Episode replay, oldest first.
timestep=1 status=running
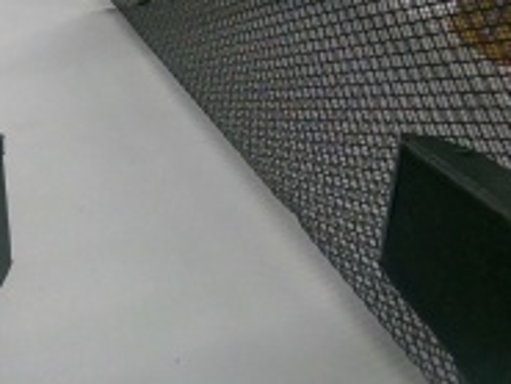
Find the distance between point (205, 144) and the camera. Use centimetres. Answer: 27.2 cm
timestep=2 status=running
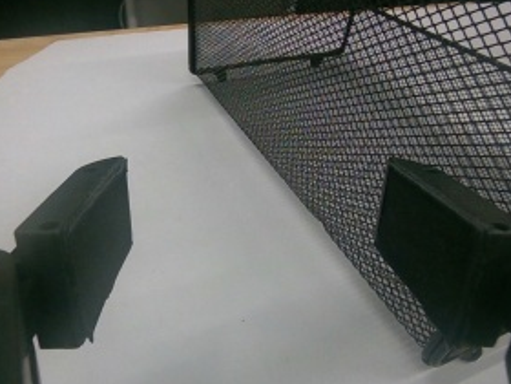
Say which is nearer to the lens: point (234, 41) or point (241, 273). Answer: Point (241, 273)
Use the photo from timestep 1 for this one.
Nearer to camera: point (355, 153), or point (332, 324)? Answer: Point (332, 324)
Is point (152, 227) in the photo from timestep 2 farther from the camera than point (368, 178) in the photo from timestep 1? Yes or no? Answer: No
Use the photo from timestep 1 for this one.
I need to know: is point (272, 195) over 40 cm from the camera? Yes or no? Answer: No
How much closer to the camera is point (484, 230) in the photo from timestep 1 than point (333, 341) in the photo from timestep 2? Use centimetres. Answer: 9.2 cm
